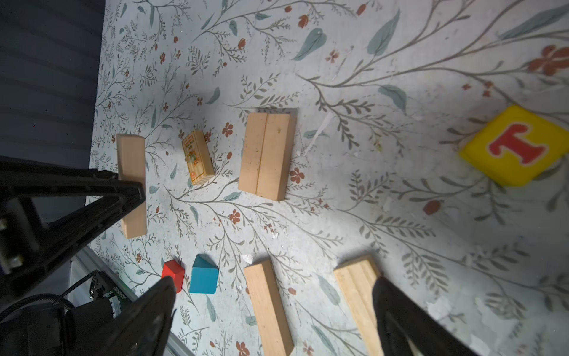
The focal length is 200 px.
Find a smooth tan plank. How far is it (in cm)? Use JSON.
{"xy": [259, 275], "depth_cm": 18.8}
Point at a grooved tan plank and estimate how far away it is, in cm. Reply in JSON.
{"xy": [257, 117], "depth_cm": 19.5}
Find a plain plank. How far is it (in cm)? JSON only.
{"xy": [281, 124], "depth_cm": 18.1}
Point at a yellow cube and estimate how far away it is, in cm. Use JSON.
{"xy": [495, 155], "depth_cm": 10.4}
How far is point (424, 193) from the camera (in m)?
0.14
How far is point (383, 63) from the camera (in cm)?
15.2
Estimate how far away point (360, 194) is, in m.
0.16
